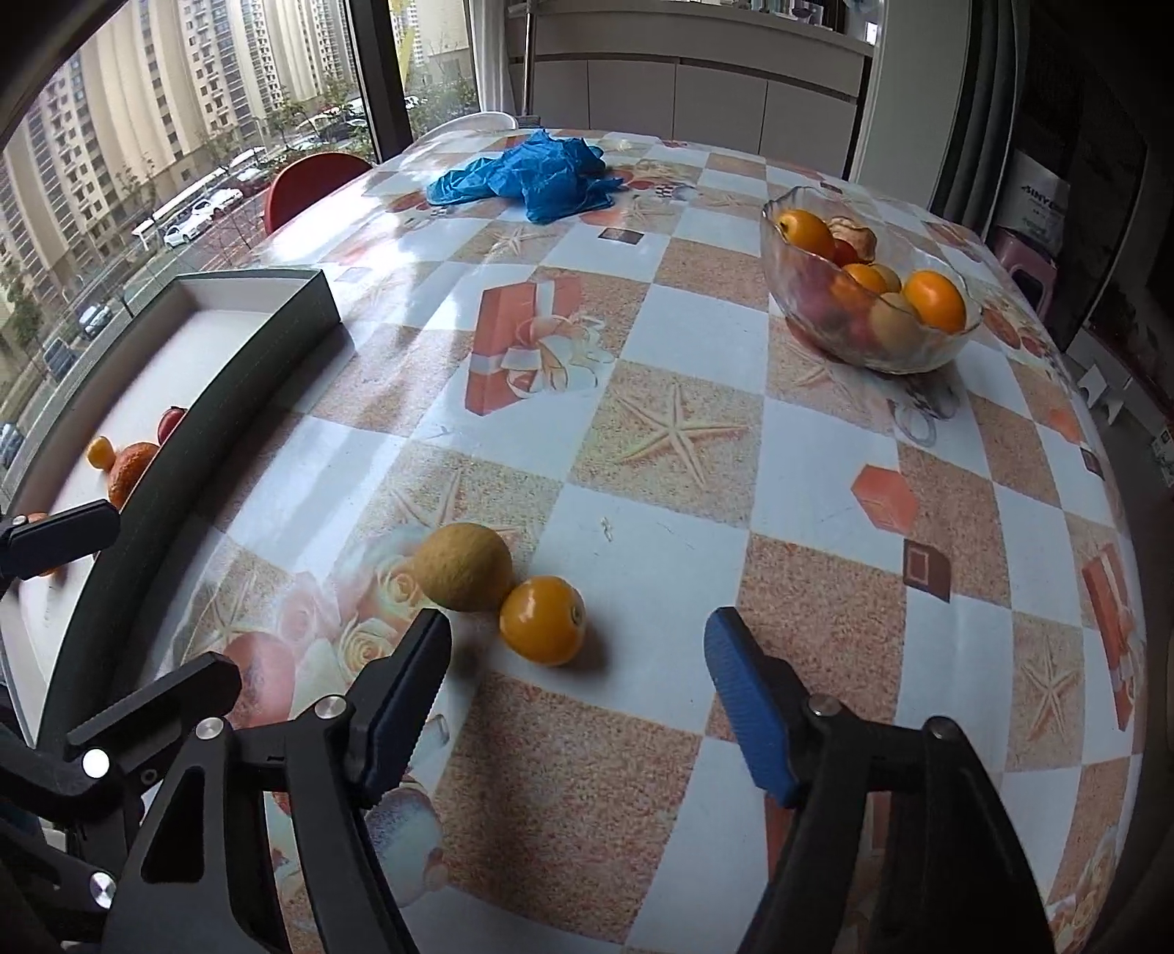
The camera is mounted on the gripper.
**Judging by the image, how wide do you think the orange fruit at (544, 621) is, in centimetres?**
2.3 centimetres.

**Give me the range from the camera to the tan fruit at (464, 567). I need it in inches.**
4.4 inches.

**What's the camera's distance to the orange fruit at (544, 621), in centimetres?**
10.7 centimetres.

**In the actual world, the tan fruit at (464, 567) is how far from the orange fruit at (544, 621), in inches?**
1.0 inches.

